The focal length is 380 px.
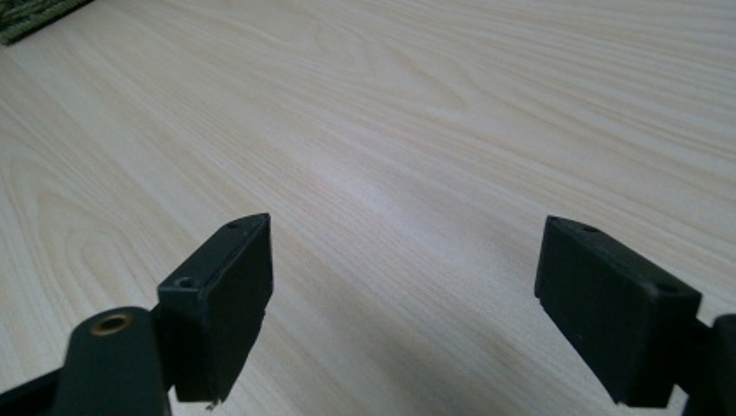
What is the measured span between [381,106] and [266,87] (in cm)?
7.2

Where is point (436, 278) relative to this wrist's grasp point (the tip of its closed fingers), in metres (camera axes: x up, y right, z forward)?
(-0.020, 0.017, 0.029)

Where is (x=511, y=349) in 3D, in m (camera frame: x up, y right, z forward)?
(-0.047, 0.048, 0.124)

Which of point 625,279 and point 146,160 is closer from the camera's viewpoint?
point 625,279

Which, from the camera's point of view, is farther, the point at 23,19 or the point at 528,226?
the point at 23,19

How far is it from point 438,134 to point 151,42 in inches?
8.78

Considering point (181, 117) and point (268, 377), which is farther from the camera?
point (181, 117)

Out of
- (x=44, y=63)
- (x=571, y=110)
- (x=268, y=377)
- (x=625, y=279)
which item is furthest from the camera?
(x=44, y=63)

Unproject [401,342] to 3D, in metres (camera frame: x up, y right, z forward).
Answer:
(-0.047, 0.012, 0.131)

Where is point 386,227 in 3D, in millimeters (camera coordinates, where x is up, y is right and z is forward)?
(-8, 8, 156)

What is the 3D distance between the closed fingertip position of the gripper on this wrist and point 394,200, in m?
0.05

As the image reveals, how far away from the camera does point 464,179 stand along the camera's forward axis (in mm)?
164

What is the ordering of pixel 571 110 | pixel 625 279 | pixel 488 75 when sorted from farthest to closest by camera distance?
pixel 488 75, pixel 571 110, pixel 625 279

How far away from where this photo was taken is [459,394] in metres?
0.12

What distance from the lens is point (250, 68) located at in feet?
0.76

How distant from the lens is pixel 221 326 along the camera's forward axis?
0.07 metres

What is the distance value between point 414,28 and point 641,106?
0.425 feet

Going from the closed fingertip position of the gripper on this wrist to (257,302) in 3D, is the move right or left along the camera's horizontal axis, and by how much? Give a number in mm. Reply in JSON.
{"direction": "left", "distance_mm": 34}

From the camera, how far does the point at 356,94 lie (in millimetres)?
204

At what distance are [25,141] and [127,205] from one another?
0.10m

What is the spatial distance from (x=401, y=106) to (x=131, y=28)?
0.23m

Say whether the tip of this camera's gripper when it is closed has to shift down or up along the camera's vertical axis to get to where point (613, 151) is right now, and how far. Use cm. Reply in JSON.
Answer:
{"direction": "up", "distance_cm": 3.1}

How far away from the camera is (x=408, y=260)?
0.15 meters

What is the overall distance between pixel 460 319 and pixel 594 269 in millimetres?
63

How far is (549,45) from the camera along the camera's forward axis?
20.3cm

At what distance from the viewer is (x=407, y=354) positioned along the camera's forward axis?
0.420 ft

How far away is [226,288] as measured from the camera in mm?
70
